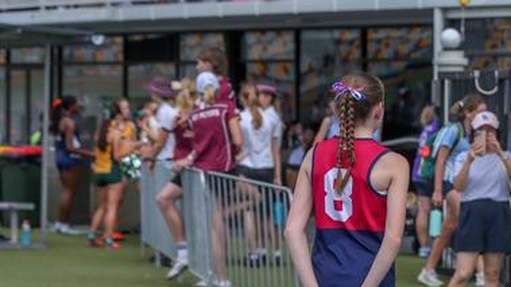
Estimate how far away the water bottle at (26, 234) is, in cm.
1864.1
